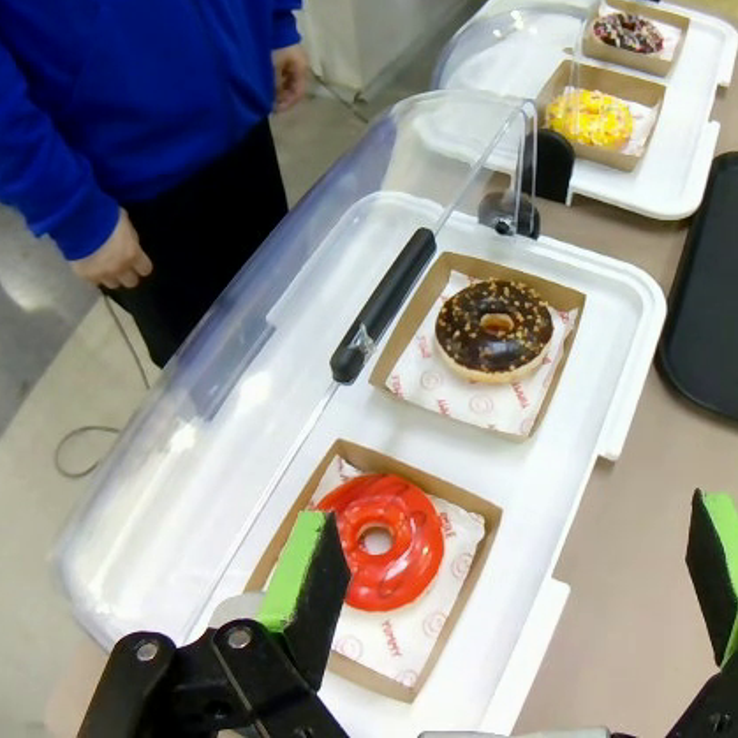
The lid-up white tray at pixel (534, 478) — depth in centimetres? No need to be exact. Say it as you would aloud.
Forty-six centimetres
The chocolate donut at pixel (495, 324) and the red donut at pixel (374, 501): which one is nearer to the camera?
The red donut
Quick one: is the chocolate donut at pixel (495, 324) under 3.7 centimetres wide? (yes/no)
No
